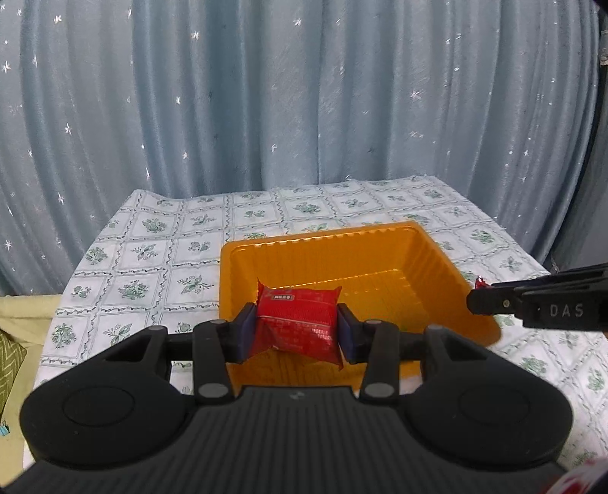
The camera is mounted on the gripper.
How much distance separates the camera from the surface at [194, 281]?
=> about 38.2 cm
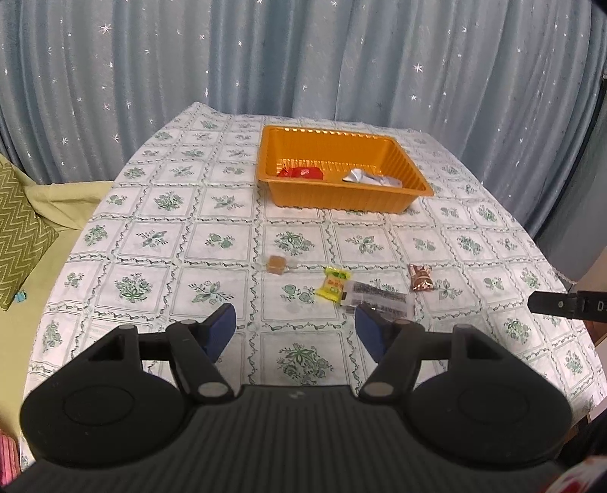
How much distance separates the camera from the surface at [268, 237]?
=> about 39.1 cm
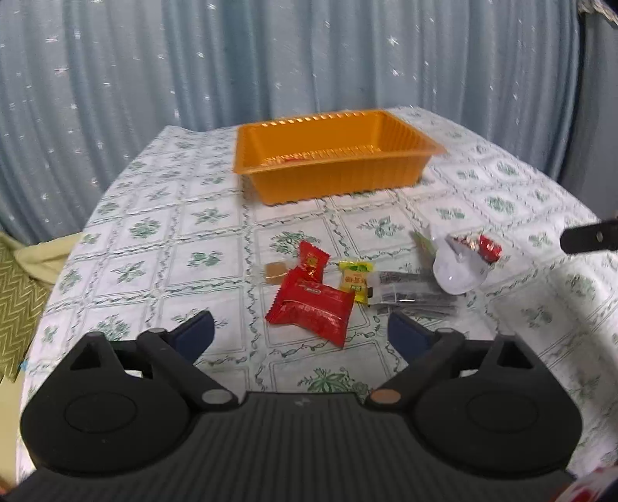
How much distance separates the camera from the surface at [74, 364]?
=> about 6.2 cm
